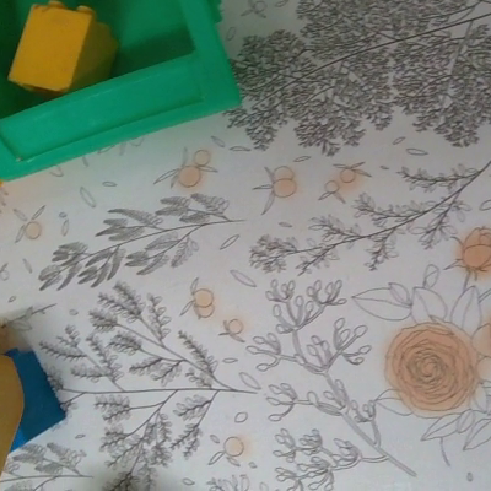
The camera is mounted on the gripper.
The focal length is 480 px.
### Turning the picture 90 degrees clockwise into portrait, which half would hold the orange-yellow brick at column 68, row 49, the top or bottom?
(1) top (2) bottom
1

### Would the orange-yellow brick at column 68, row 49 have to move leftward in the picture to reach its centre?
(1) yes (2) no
2

